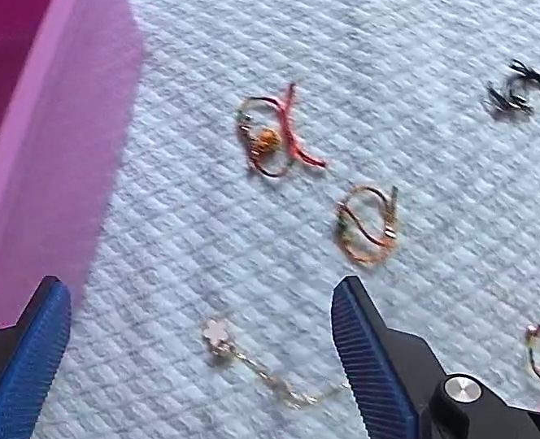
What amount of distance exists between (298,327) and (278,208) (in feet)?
0.314

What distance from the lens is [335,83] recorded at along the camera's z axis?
42.0 cm

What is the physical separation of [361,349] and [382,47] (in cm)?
36.8

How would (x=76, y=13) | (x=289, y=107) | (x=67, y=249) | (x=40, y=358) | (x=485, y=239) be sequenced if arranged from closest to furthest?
(x=40, y=358)
(x=76, y=13)
(x=67, y=249)
(x=485, y=239)
(x=289, y=107)

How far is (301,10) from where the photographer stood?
1.450 feet

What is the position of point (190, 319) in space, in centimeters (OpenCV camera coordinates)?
(-6.1, 7.9, 38.6)

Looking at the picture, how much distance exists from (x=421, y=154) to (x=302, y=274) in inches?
5.48

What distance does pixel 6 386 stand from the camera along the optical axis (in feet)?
0.258

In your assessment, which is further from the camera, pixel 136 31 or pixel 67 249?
pixel 136 31

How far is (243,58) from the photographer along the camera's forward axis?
1.428 ft

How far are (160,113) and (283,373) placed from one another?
0.245 meters

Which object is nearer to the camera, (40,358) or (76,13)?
(40,358)

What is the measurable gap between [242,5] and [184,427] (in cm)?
37.9

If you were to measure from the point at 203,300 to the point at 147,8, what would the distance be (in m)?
0.292

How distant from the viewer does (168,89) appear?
0.436 metres

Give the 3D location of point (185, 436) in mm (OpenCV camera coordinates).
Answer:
(-61, 169, 360)

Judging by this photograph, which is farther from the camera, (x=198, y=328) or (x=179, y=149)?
(x=179, y=149)

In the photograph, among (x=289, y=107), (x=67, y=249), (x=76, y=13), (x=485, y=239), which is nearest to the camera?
(x=76, y=13)

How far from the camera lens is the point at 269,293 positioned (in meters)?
0.385

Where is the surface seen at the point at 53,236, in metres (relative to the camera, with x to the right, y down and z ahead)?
(-0.145, 0.013, 0.315)

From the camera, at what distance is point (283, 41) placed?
43.6cm

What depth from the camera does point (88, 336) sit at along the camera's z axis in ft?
1.268

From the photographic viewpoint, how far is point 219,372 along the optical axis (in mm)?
370
